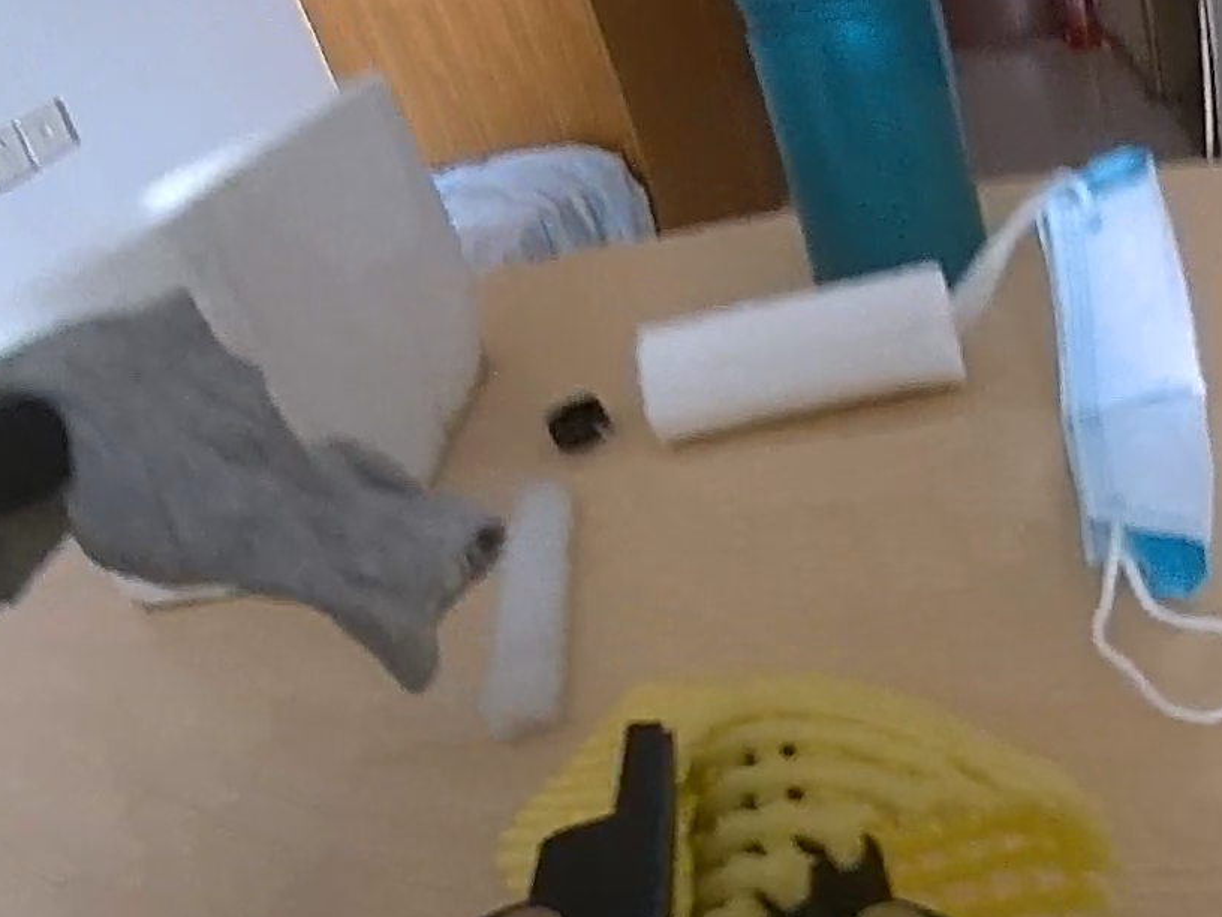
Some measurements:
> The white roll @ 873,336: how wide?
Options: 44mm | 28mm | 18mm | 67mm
44mm
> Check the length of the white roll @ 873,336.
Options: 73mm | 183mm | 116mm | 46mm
116mm
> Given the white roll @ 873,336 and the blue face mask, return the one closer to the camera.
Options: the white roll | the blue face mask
the blue face mask
